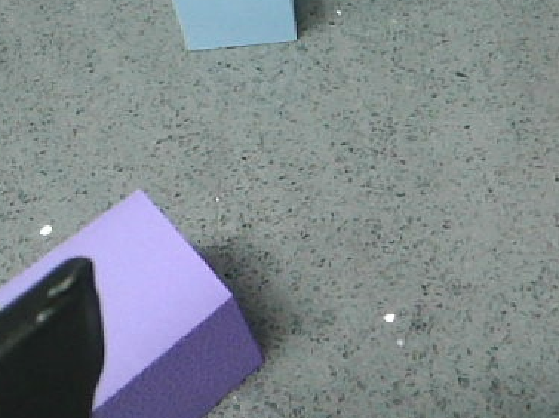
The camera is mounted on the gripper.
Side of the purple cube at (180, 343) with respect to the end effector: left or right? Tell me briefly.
Should be left.
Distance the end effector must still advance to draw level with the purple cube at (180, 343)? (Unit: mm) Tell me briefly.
Approximately 96 mm.
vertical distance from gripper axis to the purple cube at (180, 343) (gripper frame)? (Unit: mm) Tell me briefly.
Looks like 84 mm down.
